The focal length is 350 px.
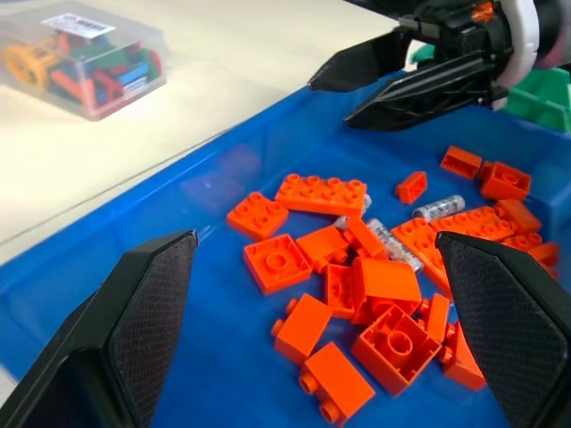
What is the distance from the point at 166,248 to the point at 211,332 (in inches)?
4.66

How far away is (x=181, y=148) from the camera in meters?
0.303

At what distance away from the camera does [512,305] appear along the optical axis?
6.9cm

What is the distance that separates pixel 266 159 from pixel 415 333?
15.1 cm

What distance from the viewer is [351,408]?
0.154 metres

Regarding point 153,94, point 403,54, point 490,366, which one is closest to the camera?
point 490,366

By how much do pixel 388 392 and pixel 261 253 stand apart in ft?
0.336

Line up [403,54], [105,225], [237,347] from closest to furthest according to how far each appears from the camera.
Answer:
[105,225] → [237,347] → [403,54]

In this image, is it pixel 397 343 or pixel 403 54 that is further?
pixel 403 54

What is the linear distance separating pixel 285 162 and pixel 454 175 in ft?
0.514

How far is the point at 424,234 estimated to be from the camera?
0.248 m

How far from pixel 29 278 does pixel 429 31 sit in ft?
0.790

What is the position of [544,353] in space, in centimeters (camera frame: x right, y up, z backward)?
(4.6, -2.4, -6.0)

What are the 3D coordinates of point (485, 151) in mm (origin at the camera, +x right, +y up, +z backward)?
(185, 60, -319)

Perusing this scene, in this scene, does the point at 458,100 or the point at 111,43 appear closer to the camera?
the point at 458,100

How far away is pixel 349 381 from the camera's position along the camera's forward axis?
162 mm

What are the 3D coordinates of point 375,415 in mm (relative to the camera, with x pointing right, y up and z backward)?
(44, -96, -167)

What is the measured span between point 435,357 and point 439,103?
0.443 feet

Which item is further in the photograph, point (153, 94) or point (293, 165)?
point (153, 94)

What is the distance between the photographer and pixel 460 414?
17.2 centimetres

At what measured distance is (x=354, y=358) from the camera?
18.2 cm

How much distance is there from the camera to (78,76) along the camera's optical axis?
0.288 meters

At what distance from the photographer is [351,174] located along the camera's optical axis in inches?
11.68
